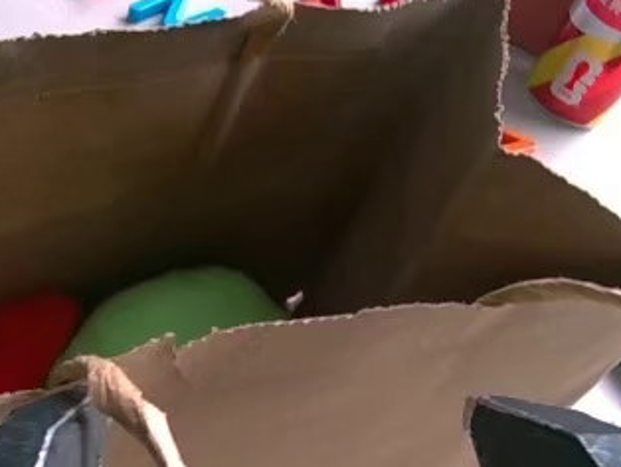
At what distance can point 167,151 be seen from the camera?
0.644ft

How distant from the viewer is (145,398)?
10.1 centimetres

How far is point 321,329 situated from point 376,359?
0.069 feet

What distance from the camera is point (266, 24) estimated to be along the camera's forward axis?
185mm

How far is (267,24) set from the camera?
0.607 feet

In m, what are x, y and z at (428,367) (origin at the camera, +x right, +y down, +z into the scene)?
(0.021, 0.025, 0.143)

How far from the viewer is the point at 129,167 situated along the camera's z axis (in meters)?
0.19

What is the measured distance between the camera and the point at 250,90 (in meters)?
0.19

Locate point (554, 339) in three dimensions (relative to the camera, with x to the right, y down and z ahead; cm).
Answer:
(5.0, 2.2, 16.4)

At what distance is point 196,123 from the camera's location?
0.19 metres

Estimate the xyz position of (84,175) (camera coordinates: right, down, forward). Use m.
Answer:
(-0.055, -0.014, 0.187)

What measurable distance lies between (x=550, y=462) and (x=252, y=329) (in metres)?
0.04

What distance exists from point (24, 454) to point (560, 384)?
139mm

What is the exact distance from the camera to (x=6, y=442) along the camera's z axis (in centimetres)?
7.3

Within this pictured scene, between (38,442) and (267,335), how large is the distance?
0.136 ft

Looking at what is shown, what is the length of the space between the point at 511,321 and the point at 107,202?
104 mm

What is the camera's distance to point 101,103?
177 mm

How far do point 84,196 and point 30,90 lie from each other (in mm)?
34
